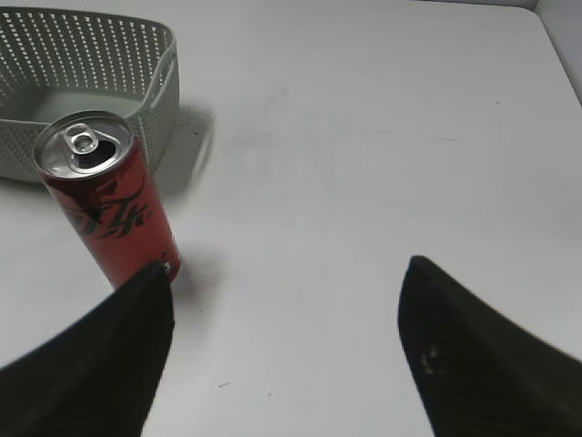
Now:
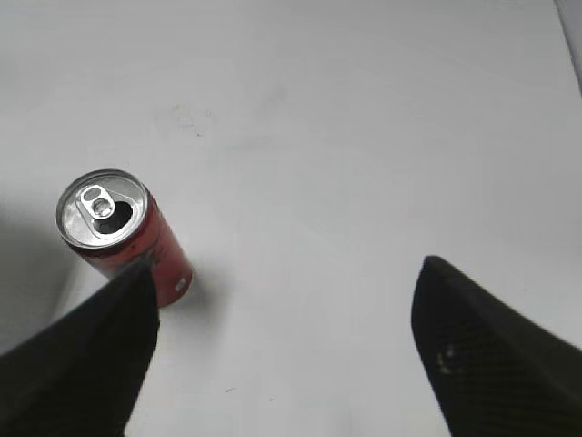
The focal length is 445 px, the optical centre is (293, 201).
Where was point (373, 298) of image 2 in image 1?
[379, 288]
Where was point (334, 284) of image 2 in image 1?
[336, 274]
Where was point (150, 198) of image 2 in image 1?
[136, 141]
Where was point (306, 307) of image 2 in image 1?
[305, 297]
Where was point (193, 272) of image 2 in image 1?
[181, 262]
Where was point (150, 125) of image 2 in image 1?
hidden
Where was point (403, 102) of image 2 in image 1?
[404, 107]
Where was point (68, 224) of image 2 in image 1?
[45, 159]
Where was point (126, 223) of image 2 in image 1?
[107, 160]
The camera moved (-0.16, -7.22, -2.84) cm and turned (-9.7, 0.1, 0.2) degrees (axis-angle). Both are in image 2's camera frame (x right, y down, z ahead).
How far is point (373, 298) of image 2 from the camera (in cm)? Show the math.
Same point in image 1: (379, 288)
Lens distortion: small
With the camera's turn undone = (379, 288) rotated by (9.7, -0.1, -0.2) degrees = (377, 211)
Disparity in y = 211 - 298 = -87 px
Pixels from centre = 211 - 201 = 10 px
Depth = (focal length * move down - pixels from centre * move ahead) / disparity = (445 * (-7.22) - 10 * (-2.84)) / (-87) = (-3212.9 - (-28.4)) / (-87) = -3184.5 / (-87) = 36.6 cm
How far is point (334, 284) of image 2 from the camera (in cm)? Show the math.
Same point in image 1: (336, 274)
Lens distortion: small
With the camera's turn undone = (336, 274) rotated by (9.7, -0.1, -0.2) degrees = (335, 198)
Disparity in y = 198 - 284 = -86 px
Pixels from centre = 198 - 201 = -3 px
Depth = (focal length * move down - pixels from centre * move ahead) / disparity = (445 * (-7.22) - (-3) * (-2.84)) / (-86) = (-3212.9 - 8.52) / (-86) = -3221.42 / (-86) = 37.5 cm
